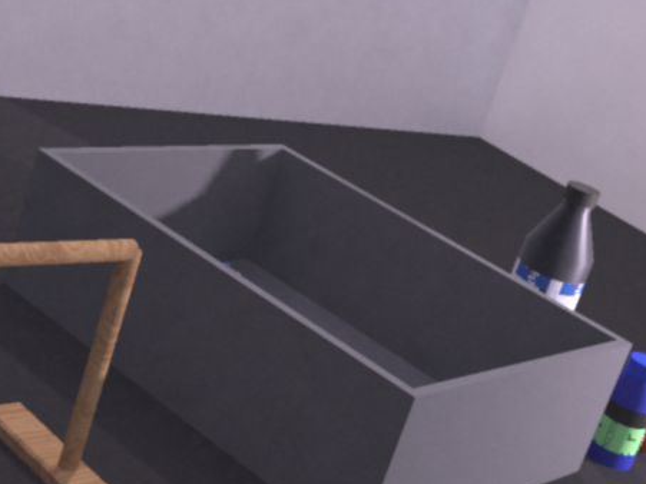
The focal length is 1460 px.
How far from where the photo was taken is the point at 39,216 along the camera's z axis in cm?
116.5

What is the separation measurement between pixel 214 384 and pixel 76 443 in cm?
15.1

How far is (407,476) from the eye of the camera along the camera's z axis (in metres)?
0.986

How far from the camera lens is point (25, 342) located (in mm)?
1110

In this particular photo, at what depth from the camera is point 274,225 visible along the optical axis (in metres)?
1.394

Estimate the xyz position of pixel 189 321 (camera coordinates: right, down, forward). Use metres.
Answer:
(-0.097, 0.058, 1.066)

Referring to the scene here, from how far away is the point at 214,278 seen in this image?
3.439 feet

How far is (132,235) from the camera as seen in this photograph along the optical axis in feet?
3.604

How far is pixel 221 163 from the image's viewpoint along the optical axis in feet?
4.346

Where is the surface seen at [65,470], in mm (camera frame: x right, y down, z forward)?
(-166, 147, 935)

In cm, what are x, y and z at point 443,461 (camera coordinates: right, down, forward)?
(8.3, 15.3, 101.7)

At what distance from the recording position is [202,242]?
1357 millimetres

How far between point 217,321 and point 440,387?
17.7 centimetres

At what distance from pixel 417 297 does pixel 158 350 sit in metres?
0.293

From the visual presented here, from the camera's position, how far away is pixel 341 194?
1.341 metres

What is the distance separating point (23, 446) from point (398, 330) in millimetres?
449
